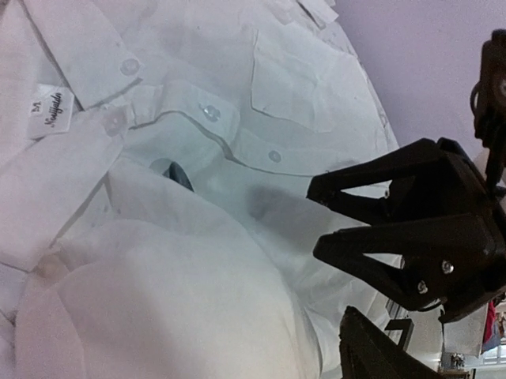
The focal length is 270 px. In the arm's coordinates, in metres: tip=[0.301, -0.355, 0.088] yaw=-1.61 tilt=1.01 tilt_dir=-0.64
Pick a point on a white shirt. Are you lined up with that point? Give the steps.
White shirt: pixel (231, 90)
Spot straight below the gripper: (174, 307)
Error right in the image: about 0.034 m
Error up in the image: about 0.164 m
Image right, in the arm's axes = (cos(yaw), sin(yaw)) = (cos(-1.61), sin(-1.61)) = (-0.039, -0.999)
Image up, in the arm's axes = (-sin(yaw), cos(yaw)) = (0.999, -0.039)
Move = error right * image right + error up * image up = 0.034 * (-0.039, -0.999) + 0.164 * (0.999, -0.039) = (0.163, -0.040) m
Target = tip + move = (0.301, -0.355) + (0.163, -0.040) = (0.464, -0.395) m
Distance to move = sqrt(0.163^2 + (-0.040)^2) = 0.168 m
Lined up (within 0.02 m)? 0.168 >= 0.02, so no
